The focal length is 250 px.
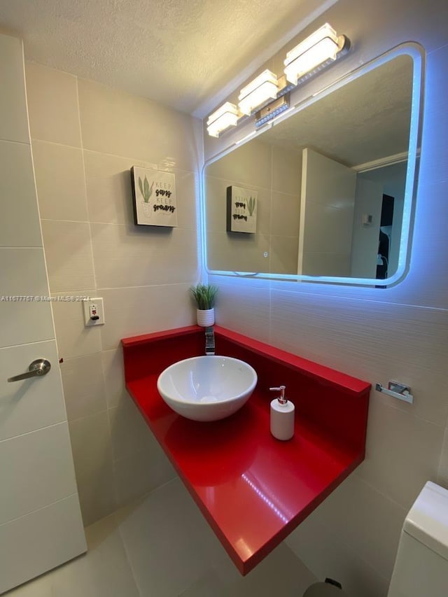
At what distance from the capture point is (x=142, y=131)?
123cm

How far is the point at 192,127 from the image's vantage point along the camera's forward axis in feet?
4.54

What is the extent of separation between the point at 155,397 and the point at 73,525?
69cm

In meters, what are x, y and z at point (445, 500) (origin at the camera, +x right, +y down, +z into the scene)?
(0.57, 0.52, 0.63)

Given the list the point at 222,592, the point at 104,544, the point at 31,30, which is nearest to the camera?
the point at 31,30

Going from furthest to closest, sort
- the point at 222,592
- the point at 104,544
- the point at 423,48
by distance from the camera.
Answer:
the point at 104,544 > the point at 222,592 > the point at 423,48

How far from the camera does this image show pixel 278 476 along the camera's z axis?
0.77 metres

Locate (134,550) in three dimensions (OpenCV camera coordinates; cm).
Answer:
(-44, 124, 122)

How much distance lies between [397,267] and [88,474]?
66.4 inches

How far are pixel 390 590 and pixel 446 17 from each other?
1.42 meters

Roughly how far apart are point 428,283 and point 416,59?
1.92 ft

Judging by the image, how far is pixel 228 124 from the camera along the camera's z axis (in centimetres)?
118

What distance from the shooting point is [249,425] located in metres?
0.99

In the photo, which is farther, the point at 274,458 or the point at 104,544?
the point at 104,544

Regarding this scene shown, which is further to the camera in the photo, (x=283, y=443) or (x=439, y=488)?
(x=283, y=443)

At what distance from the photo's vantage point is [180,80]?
43.5 inches

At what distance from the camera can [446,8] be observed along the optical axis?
0.58 m

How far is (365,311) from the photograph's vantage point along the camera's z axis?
0.79 m

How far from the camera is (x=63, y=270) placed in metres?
1.10

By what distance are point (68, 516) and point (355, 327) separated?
1.49 meters

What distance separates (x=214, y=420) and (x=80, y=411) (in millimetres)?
752

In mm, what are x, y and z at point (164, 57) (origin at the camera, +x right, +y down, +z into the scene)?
(-233, -950, 973)
